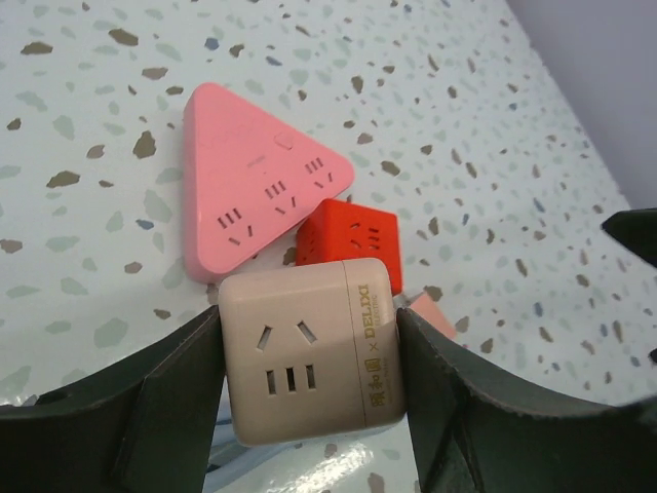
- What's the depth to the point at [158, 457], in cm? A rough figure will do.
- 8 cm or so.
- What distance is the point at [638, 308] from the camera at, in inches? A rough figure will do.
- The camera is 19 in from the point at [638, 308].
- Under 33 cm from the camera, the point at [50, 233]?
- yes
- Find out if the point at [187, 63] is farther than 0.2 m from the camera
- yes
